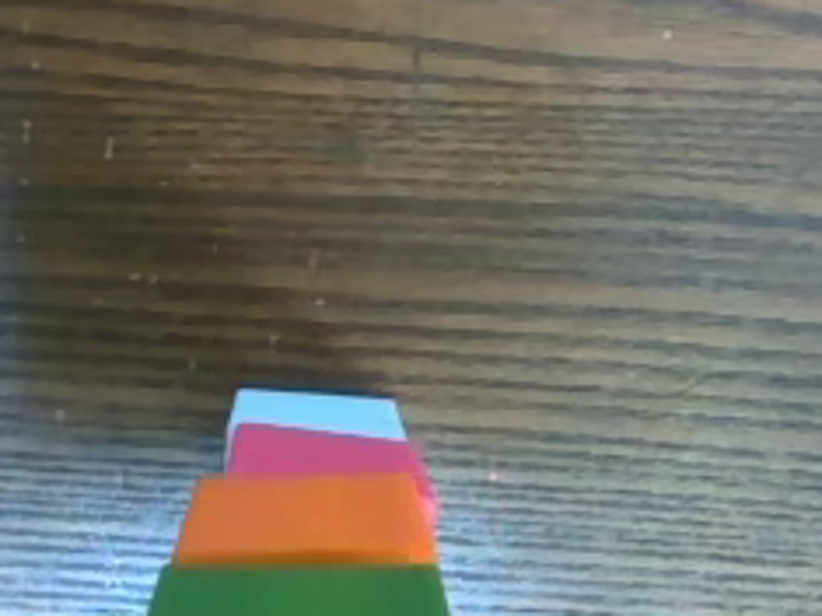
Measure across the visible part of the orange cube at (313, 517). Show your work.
Real size ~ 2.6 cm
Endpoints: (186, 520), (427, 516)
Size in pixels = sqrt((427 - 186)**2 + (520 - 516)**2) = 241 px
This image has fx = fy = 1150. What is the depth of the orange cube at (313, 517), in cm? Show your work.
Distance from the camera = focal length * real size / size in pixels = 1150 * 2.6 / 241 = 12.4 cm
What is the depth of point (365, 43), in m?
0.173
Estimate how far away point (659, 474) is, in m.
0.189
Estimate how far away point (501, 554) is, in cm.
19.3
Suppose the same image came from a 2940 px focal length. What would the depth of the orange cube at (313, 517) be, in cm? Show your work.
Distance from the camera = focal length * real size / size in pixels = 2940 * 2.6 / 241 = 31.7 cm
